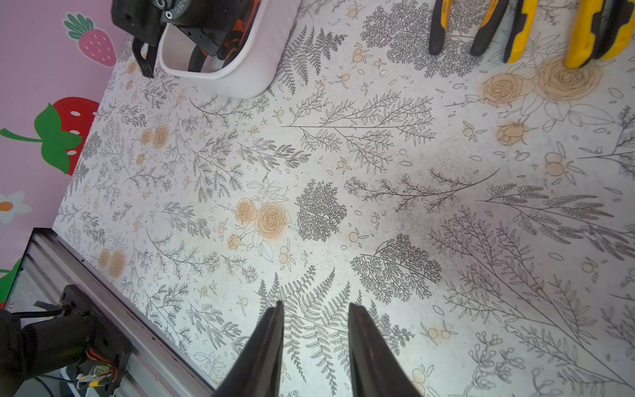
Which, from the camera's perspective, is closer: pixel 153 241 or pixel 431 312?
pixel 431 312

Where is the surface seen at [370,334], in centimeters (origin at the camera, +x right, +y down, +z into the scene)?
(2.0, 4.4, 7.6)

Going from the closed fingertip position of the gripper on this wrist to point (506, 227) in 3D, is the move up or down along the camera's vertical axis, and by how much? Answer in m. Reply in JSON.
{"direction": "up", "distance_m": 0.026}

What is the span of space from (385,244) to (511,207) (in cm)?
10.2

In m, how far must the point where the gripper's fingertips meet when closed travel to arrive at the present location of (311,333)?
0.148

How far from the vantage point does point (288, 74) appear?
294mm

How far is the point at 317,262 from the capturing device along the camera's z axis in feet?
0.760

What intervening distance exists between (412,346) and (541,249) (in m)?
0.121

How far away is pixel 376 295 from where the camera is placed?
0.670ft

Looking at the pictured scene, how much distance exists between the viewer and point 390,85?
9.28 inches

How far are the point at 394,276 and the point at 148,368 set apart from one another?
0.338 metres

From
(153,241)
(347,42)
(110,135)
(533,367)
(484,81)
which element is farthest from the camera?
(110,135)

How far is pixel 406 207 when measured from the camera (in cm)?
20.8

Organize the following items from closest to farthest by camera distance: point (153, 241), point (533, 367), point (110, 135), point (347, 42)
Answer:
point (533, 367), point (347, 42), point (153, 241), point (110, 135)

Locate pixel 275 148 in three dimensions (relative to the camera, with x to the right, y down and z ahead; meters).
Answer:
(-0.047, -0.054, 0.280)

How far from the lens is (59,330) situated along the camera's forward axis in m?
0.300

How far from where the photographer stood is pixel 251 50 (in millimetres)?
239

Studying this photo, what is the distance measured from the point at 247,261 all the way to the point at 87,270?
34.3cm

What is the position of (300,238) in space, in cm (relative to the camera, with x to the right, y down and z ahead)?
(-1.4, 4.5, 24.5)

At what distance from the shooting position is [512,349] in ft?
0.533

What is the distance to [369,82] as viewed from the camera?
246mm

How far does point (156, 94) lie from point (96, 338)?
1.232 ft

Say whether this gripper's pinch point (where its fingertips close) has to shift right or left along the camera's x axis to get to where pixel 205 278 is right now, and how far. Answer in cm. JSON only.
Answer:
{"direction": "left", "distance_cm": 13.8}

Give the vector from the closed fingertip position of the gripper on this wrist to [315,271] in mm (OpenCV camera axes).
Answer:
(2, 24, 136)

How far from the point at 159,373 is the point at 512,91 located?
482 mm

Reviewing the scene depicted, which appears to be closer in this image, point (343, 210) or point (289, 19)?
point (343, 210)

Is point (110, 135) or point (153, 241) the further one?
point (110, 135)
